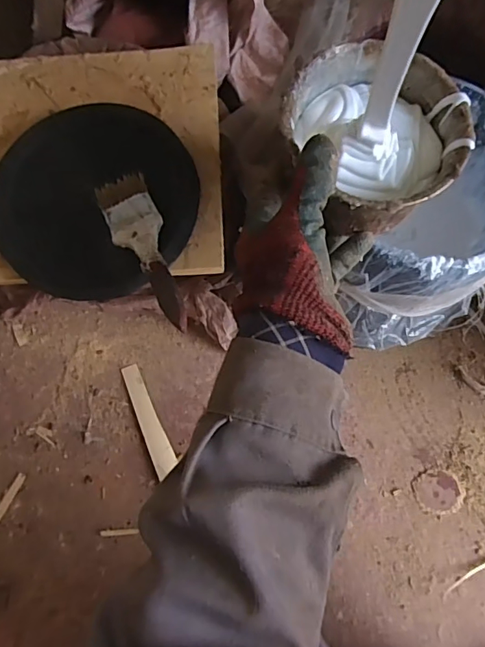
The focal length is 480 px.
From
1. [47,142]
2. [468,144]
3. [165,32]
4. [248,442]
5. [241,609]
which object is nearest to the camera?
[241,609]

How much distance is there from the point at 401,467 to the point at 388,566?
0.135 meters

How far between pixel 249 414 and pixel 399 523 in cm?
50.8

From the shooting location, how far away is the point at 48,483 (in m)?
0.711

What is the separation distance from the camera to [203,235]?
0.505 meters

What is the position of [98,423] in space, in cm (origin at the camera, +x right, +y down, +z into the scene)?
(-21.5, 15.0, 72.5)

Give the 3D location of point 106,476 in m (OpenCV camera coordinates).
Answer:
(-0.200, 0.225, 0.710)

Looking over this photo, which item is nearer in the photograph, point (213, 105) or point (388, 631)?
point (213, 105)

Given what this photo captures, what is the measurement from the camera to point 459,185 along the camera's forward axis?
1.871 feet

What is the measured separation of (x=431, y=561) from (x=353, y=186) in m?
0.558

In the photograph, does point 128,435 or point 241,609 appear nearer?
point 241,609

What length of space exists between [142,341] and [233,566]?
0.539 metres

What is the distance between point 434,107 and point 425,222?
0.226 m

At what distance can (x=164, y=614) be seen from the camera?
0.250 m

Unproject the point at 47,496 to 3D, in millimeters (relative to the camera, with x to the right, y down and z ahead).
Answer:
(-284, 253, 707)

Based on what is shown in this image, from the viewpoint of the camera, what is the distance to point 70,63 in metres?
0.566

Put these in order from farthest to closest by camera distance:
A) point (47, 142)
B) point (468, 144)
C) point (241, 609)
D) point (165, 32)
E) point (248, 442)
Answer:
point (165, 32)
point (47, 142)
point (468, 144)
point (248, 442)
point (241, 609)

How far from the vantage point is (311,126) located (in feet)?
1.286

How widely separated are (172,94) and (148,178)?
5.30 inches

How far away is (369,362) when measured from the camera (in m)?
0.741

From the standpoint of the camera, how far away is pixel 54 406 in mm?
733

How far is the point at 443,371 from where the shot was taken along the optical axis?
2.403ft

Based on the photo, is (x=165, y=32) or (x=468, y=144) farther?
(x=165, y=32)
